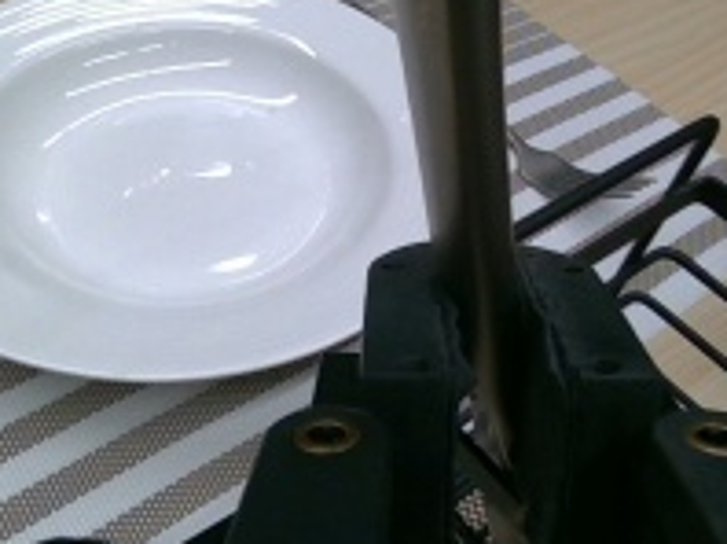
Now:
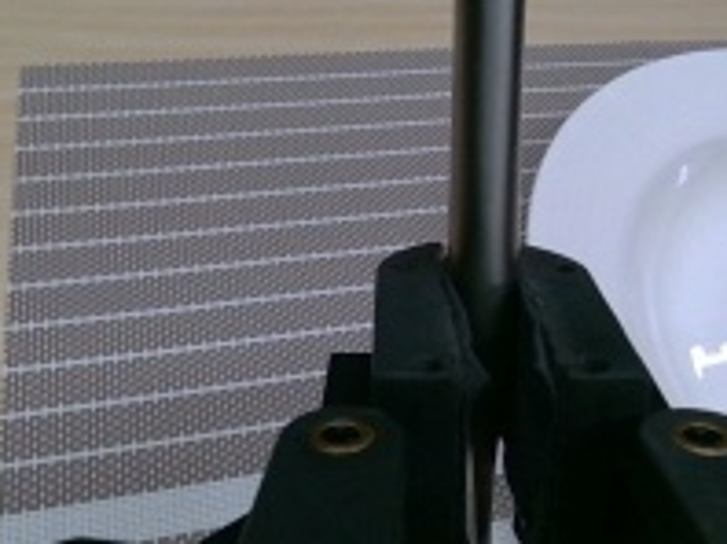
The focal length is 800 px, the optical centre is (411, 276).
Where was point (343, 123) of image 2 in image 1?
out of view
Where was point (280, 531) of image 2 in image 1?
on the gripper
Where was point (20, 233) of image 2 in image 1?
out of view
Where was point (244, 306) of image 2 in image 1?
out of view
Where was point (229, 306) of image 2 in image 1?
out of view
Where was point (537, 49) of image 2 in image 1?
out of view
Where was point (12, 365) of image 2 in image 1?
out of view
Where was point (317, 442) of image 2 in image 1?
on the gripper
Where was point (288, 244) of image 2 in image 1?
out of view
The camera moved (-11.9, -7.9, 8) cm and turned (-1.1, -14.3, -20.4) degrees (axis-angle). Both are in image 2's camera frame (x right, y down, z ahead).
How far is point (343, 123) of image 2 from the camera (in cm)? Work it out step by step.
In image 1: out of view, so can't triangulate
Depth by eye ≈ 26.7 cm
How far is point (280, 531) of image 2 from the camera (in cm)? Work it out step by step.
In image 1: it moves with the camera, so can't triangulate
Depth by eye ≈ 6.0 cm
